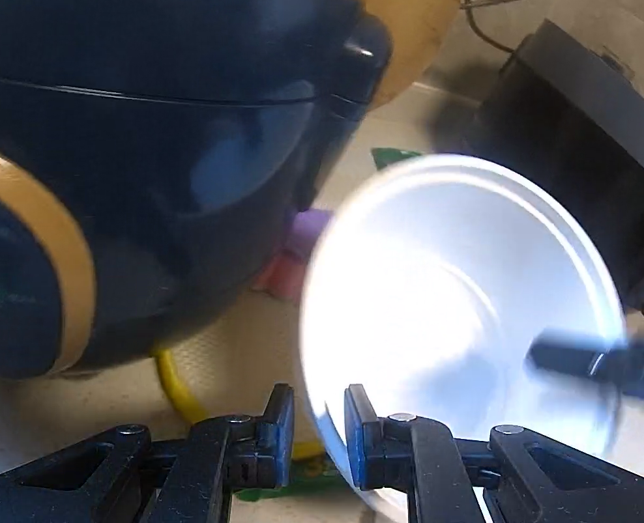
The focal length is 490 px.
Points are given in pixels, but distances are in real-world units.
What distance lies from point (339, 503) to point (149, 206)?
0.17m

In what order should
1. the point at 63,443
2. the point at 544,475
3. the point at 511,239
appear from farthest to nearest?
1. the point at 511,239
2. the point at 63,443
3. the point at 544,475

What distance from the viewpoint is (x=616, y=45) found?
663mm

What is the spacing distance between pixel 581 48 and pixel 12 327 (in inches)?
21.88

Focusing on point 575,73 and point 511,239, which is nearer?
point 511,239

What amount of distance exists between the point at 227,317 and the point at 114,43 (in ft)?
0.65

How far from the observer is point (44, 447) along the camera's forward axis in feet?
0.54

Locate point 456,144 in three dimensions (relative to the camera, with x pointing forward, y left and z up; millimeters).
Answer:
(659, -190, 166)

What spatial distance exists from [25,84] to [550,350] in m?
0.20

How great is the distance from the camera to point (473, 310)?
0.21 m

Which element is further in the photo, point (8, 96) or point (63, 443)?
point (63, 443)

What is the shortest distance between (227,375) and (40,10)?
197mm

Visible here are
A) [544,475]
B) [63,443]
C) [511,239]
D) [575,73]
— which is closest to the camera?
[544,475]

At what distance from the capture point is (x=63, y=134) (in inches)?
3.33

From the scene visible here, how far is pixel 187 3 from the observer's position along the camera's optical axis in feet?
0.27

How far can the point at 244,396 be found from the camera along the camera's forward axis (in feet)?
0.76

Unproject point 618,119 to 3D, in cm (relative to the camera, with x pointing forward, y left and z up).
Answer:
(42.2, -30.8, 15.0)

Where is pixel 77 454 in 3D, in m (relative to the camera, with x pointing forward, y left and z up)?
(0.077, 0.045, -0.036)

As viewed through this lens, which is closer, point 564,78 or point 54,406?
point 54,406

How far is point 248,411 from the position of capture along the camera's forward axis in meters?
0.23

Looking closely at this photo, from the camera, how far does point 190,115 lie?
0.321 feet

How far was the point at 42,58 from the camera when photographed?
7.4 centimetres

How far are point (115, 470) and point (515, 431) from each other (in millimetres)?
79
